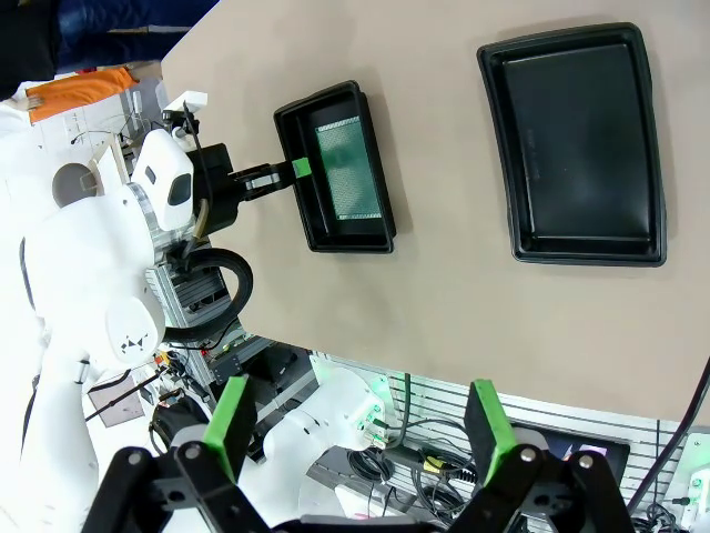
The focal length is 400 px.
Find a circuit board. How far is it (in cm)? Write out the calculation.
Location: (350, 167)
Edges: (337, 123), (359, 219)
Apparent size = sqrt((359 - 337)**2 + (219 - 123)**2) = 98 px
Physical size ~ 12.0 cm
Distance from the camera = focal length * physical size / apparent size = 400 * 12.0 / 98 = 49.0 cm
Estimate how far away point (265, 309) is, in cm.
72.7
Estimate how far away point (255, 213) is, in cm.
62.3
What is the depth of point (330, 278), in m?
0.568
